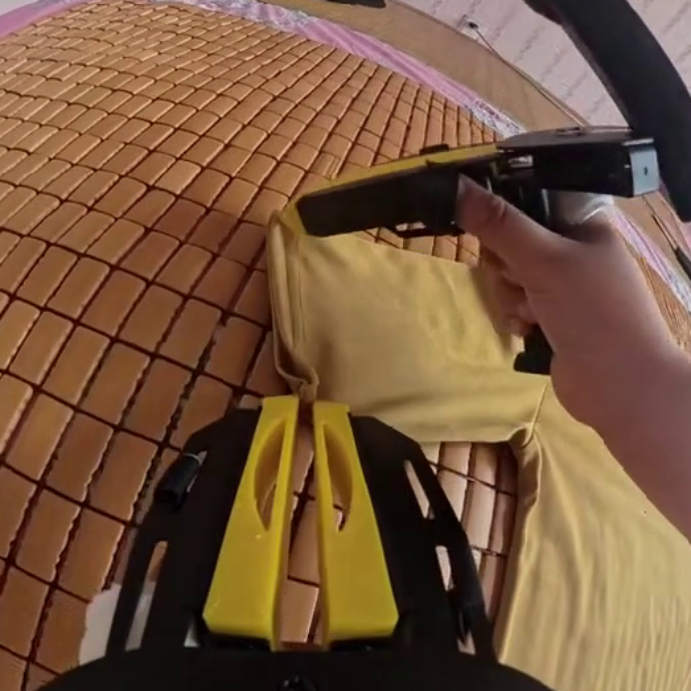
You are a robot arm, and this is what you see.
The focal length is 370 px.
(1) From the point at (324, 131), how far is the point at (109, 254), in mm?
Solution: 249 millimetres
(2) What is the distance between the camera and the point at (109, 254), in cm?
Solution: 19.4 centimetres
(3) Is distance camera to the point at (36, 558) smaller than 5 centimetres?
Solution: nope
